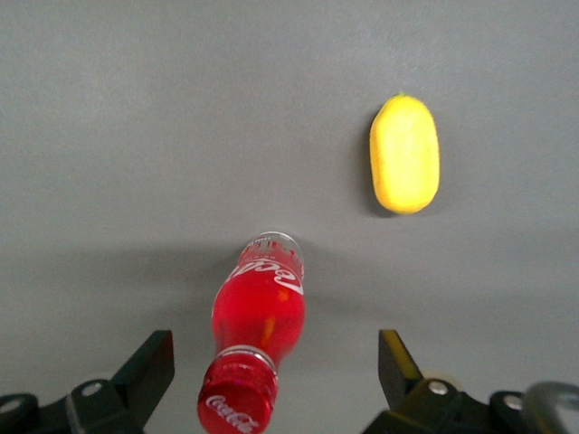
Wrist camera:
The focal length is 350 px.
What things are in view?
There is a red Coca-Cola bottle, a yellow oblong object, and the black gripper's fingers.
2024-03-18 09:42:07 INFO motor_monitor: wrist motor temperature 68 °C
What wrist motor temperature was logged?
68 °C
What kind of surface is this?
It is a plain, smooth grey surface.
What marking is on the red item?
It has white, flowing Coca-Cola script on it.
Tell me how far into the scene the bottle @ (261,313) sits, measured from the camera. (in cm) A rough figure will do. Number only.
16
